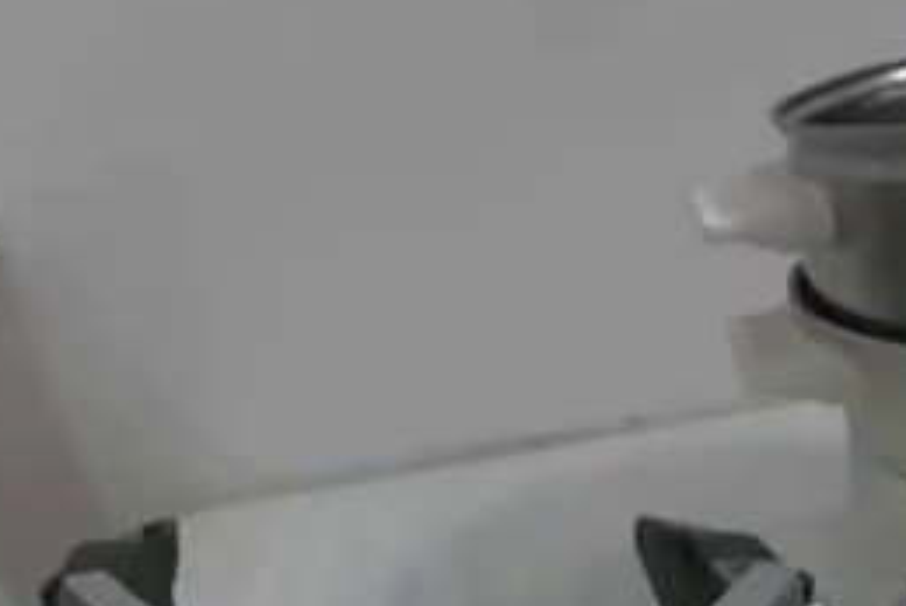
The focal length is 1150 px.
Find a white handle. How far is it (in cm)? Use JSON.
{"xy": [764, 211], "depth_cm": 42.3}
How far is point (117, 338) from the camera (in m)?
0.80
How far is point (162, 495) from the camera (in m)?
0.82
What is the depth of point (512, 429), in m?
0.78
